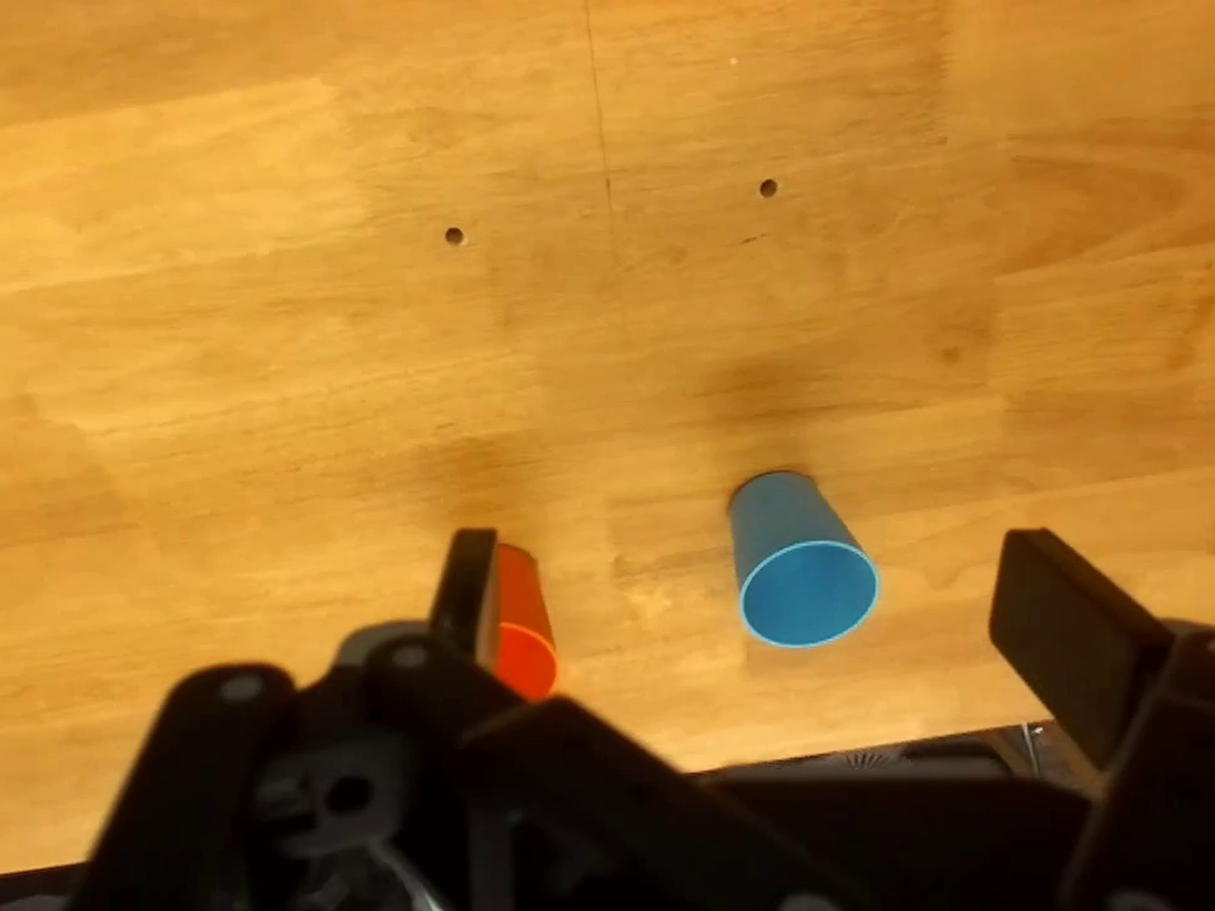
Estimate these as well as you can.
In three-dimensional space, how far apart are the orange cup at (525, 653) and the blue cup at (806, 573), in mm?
Around 178 mm, point to point.
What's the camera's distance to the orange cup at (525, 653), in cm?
Around 56.6 cm.
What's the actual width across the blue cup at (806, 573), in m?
Looks like 0.076 m.
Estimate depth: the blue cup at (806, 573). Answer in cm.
Maybe 56.6 cm.
